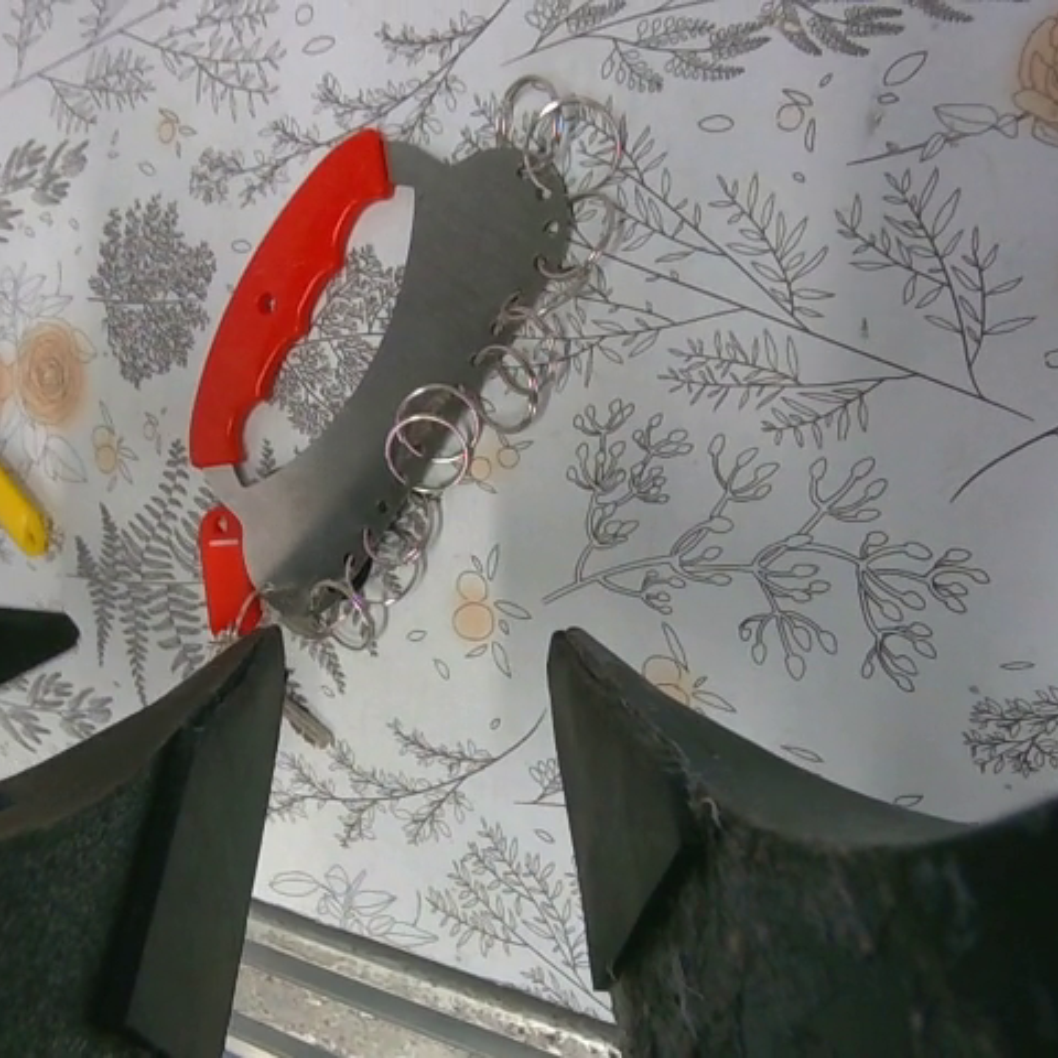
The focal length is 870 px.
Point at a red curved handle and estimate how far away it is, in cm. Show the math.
Pixel: (298, 254)
Endpoints: (192, 455), (375, 131)
Size in the image = sqrt((375 - 192)**2 + (455 - 131)**2) = 372 px
Physical size ~ 11.6 cm
Distance = focal length * physical size / size in the image = 870 * 11.6 / 372 = 27.1 cm
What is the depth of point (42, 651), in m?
0.252
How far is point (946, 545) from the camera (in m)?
0.189
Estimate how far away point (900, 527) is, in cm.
19.3
